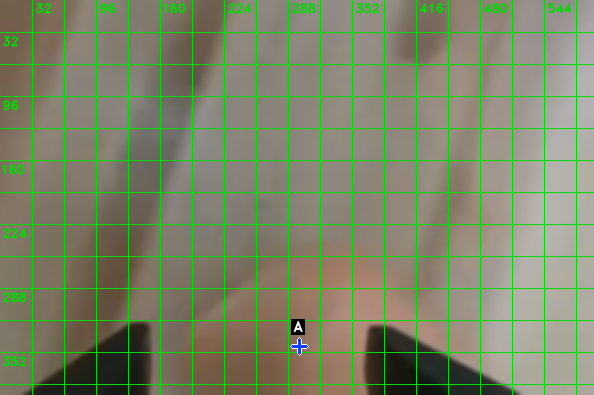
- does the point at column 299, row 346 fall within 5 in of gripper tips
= yes
